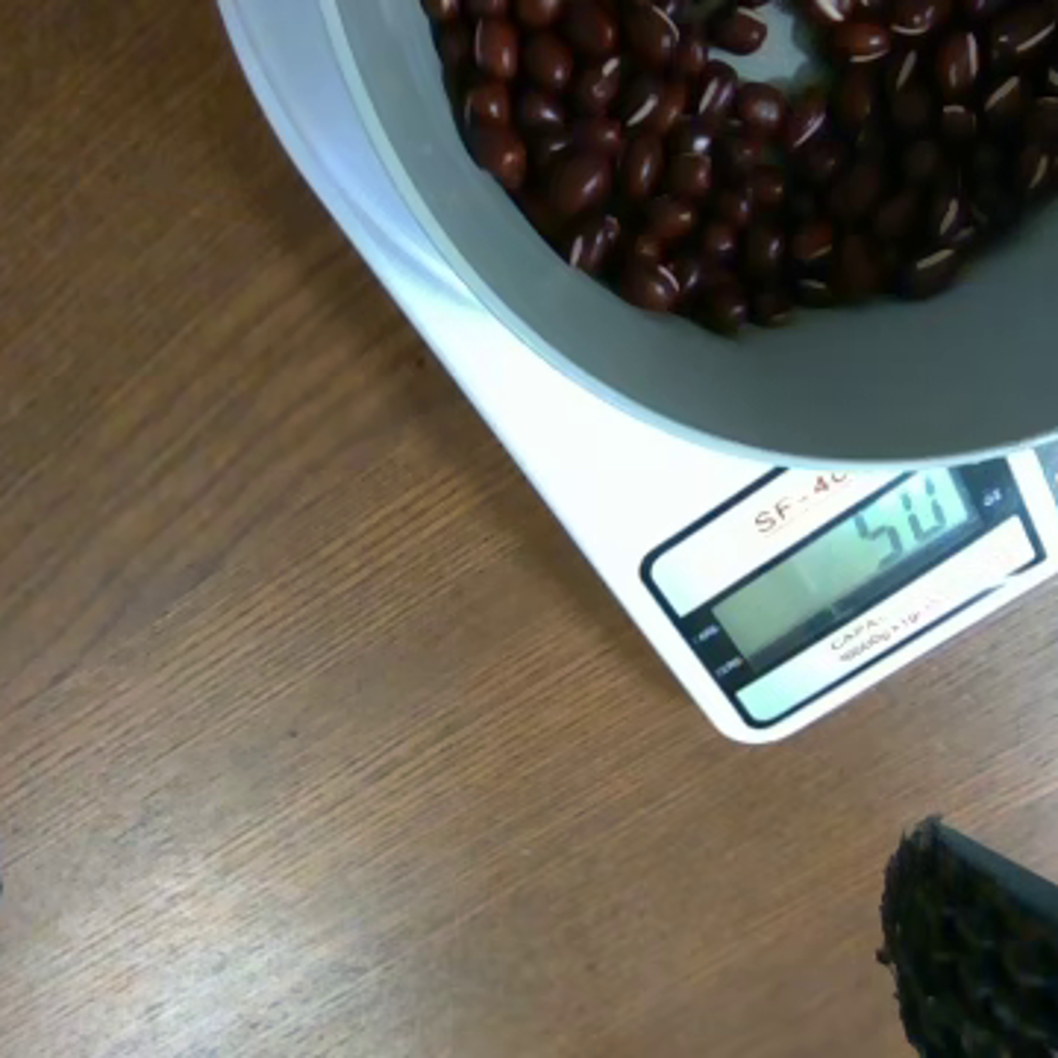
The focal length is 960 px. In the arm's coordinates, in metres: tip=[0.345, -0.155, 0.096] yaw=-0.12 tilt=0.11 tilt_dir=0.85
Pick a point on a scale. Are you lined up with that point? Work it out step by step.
Scale: pixel (792, 574)
Going straight down, the gripper lands at: (423, 509)
Offset right in the picture ≈ 0.069 m
Offset up in the picture ≈ -0.008 m
Picture right, in the arm's axes = (cos(yaw), sin(yaw)) = (cos(-0.12), sin(-0.12)) = (0.993, -0.120)
Picture up, in the arm's axes = (-sin(yaw), cos(yaw)) = (0.120, 0.993)
Move = offset right × picture right + offset up × picture up = 0.069 × (0.993, -0.120) + (-0.008) × (0.120, 0.993) = (0.068, -0.016) m
New position = tip + move = (0.345, -0.155) + (0.068, -0.016) = (0.413, -0.171) m
Length of the move = √(0.068² + (-0.016)²) = 0.070 m
Lined up (within 0.02 m)? 0.070 ≥ 0.02, so no
